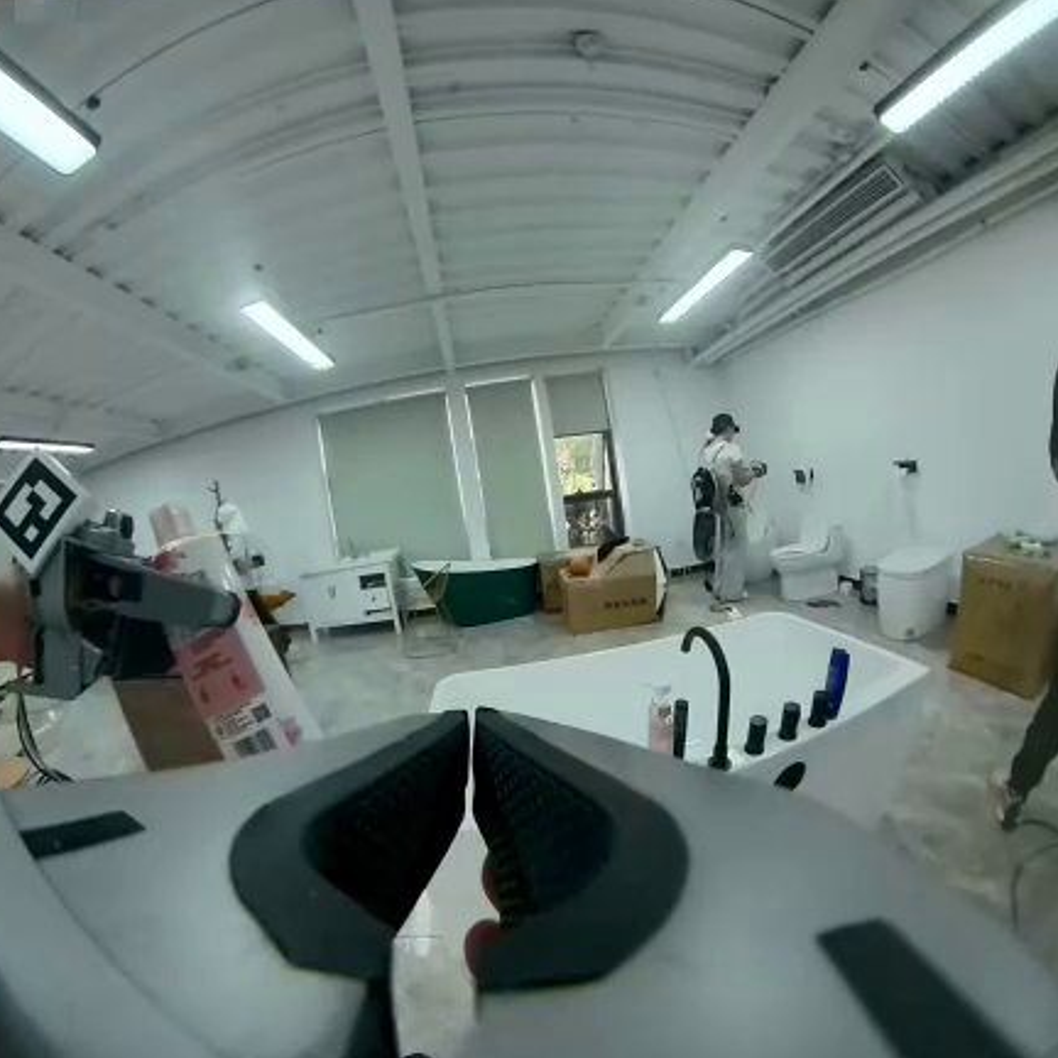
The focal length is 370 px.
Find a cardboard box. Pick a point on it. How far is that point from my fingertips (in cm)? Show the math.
Where the fingertips would meet: pixel (455, 691), depth ≈ 10.7 cm
Cardboard box: pixel (618, 596), depth ≈ 295.3 cm
Forward = object depth - fingertip depth = 295.3 - 10.7 = 284.6 cm
Right of the fingertips ≈ 118.2 cm
Down from the fingertips ≈ 60.6 cm
Distance = √(forward² + right² + down²) = √(284.6² + 118.2² + 60.6²) = 314.1 cm
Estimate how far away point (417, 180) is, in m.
1.388
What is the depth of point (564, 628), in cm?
325.5
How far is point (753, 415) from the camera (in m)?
3.766
